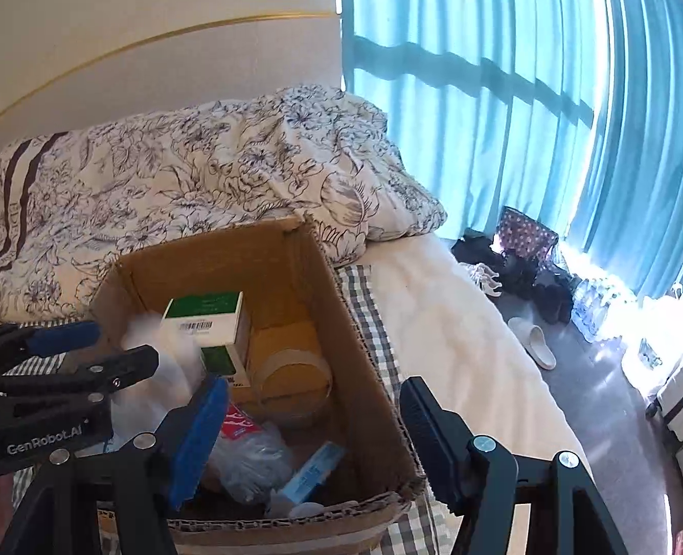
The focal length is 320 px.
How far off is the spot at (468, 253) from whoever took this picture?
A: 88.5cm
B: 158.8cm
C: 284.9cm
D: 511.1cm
B
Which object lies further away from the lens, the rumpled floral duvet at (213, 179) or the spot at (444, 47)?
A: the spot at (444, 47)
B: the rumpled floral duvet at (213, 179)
A
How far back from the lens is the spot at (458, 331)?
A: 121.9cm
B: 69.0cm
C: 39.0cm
C
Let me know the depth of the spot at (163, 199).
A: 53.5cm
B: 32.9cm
A
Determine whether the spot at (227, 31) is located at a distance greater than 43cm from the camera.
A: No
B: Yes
B
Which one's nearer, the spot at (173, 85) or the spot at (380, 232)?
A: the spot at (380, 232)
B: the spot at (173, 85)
A
